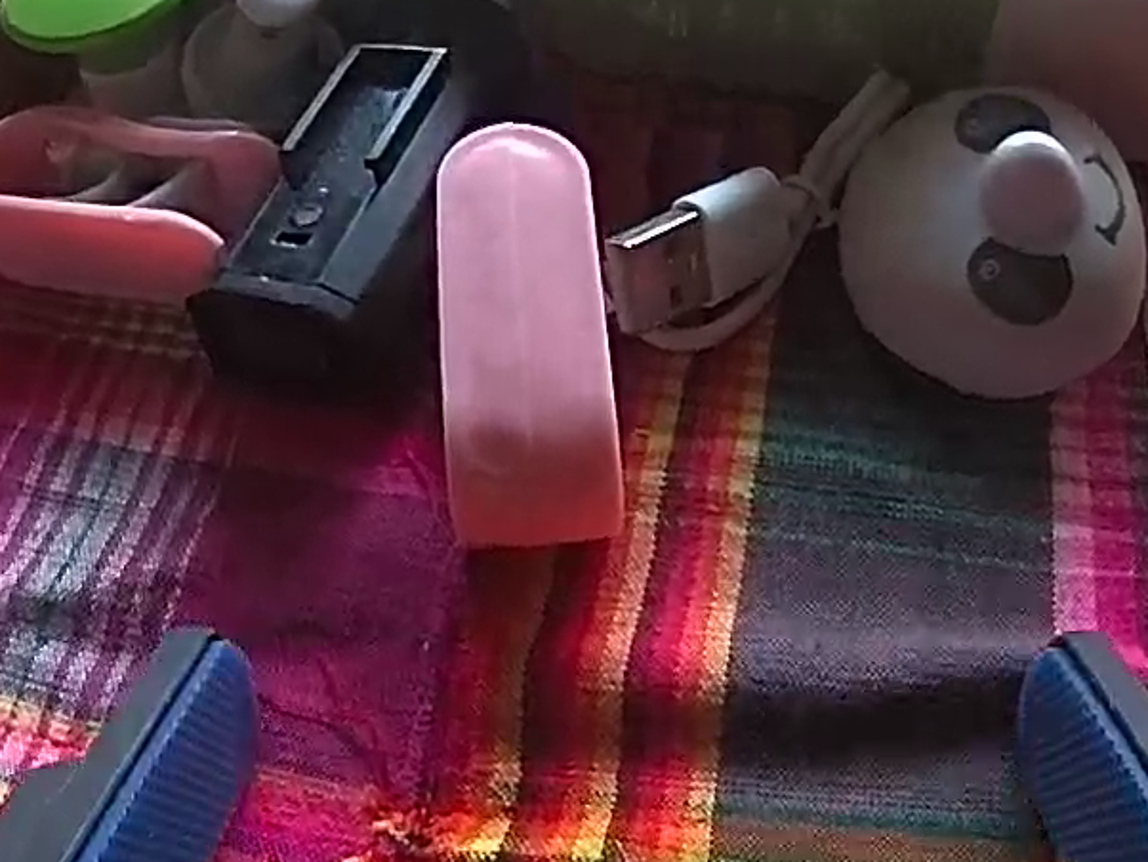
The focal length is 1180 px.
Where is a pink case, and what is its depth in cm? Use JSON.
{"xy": [527, 332], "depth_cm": 12.1}
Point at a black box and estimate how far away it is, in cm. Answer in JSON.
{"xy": [346, 214], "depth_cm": 13.8}
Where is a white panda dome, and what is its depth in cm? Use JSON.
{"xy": [996, 245], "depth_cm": 13.8}
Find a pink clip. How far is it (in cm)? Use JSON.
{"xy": [92, 199], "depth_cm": 15.1}
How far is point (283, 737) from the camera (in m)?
0.117
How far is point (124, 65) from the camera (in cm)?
16.2
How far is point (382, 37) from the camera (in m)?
0.160
